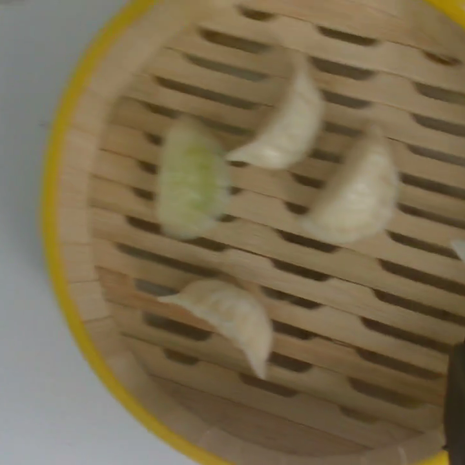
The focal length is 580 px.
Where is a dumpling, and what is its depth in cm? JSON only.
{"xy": [349, 215], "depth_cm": 25.6}
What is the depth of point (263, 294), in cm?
27.8
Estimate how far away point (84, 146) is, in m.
0.271
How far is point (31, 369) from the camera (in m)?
0.314
